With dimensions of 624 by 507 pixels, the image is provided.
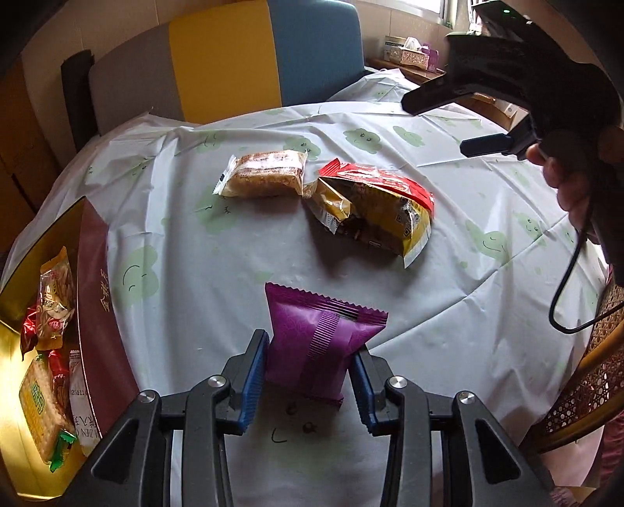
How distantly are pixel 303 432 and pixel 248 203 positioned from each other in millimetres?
189

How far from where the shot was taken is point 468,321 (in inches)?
5.65

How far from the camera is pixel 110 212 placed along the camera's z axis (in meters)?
0.221

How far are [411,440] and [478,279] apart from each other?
168 mm

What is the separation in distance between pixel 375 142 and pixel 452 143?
0.559ft

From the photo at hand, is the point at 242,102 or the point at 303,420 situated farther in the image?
the point at 242,102

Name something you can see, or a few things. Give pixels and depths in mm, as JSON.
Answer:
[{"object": "tabletop", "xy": [195, 250], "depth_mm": 183}]

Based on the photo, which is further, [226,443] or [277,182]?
[277,182]

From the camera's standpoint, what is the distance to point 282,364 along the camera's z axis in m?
0.094

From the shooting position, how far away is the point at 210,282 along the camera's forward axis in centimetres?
16.6

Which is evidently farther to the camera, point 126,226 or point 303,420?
point 126,226

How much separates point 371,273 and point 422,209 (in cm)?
6.9

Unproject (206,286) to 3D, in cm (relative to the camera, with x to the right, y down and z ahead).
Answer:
(-7.3, 1.1, 16.4)

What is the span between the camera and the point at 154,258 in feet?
0.601

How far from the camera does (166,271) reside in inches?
6.89

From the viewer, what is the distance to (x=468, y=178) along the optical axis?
25.6cm

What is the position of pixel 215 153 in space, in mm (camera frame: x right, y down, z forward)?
(-119, -156, 271)

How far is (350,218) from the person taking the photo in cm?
17.1
